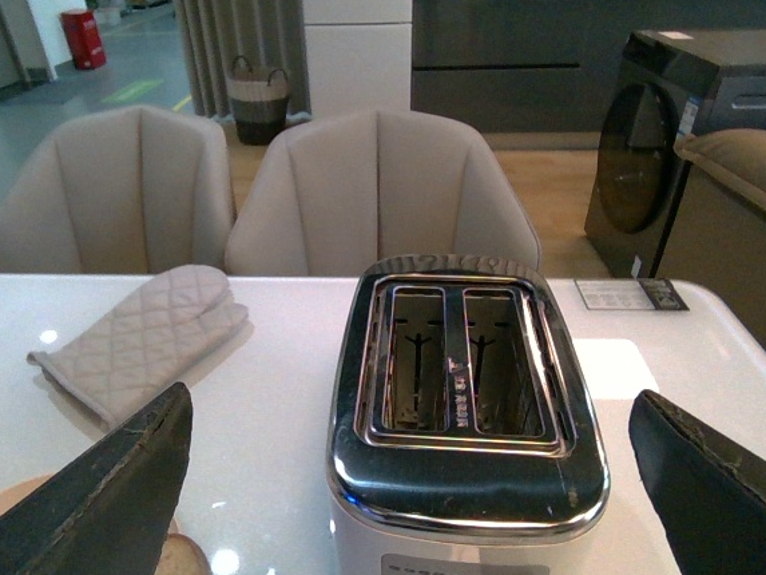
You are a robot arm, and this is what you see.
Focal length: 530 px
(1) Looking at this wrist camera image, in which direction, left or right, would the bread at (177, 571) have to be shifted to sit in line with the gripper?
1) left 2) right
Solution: 2
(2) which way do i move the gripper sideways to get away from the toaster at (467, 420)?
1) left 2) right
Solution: 1
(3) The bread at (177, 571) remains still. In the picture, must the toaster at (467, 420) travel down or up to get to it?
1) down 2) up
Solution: 1
